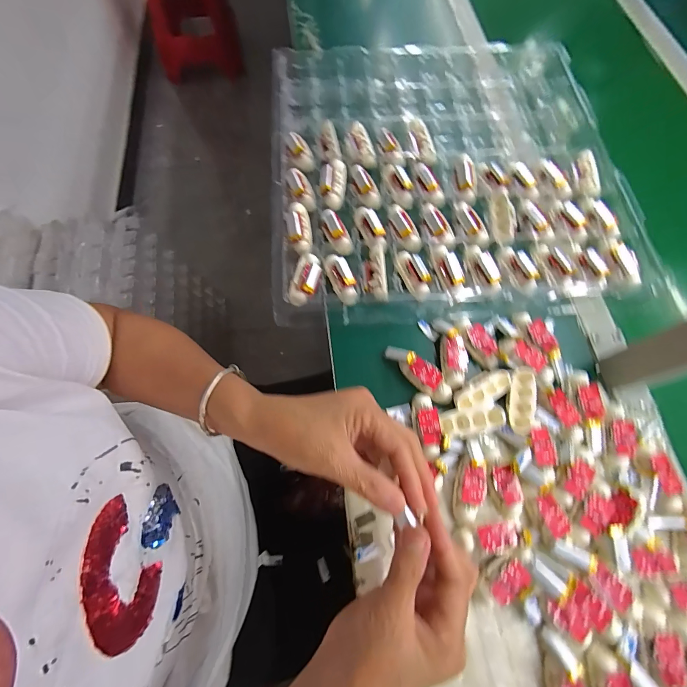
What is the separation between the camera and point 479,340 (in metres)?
0.370

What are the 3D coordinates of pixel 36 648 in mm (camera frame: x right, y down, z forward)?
(-160, 159, 169)

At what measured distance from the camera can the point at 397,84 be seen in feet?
1.684

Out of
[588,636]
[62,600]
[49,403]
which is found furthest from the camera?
[588,636]

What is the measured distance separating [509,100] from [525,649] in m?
0.717

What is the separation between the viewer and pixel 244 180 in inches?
55.02

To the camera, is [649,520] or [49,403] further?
[649,520]

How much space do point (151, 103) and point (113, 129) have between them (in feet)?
2.147

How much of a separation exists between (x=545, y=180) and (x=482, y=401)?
0.329 metres

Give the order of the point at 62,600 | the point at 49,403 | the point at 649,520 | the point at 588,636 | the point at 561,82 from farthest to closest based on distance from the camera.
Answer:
1. the point at 561,82
2. the point at 649,520
3. the point at 588,636
4. the point at 49,403
5. the point at 62,600

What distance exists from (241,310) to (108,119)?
26.43 inches

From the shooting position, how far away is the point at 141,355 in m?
0.290

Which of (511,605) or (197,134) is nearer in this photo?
(511,605)

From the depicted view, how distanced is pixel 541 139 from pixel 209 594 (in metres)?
0.727

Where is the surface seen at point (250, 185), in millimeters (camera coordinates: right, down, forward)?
(-392, -659, 1394)

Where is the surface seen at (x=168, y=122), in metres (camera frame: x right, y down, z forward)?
(-0.787, -0.990, 1.497)

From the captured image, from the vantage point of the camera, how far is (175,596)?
0.259m

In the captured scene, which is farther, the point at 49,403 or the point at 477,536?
the point at 477,536

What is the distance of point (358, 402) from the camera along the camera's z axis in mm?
241

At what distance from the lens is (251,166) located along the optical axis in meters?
1.403

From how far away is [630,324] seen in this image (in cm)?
40.3

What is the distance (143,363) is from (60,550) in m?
0.143

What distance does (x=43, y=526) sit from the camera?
18.6 centimetres
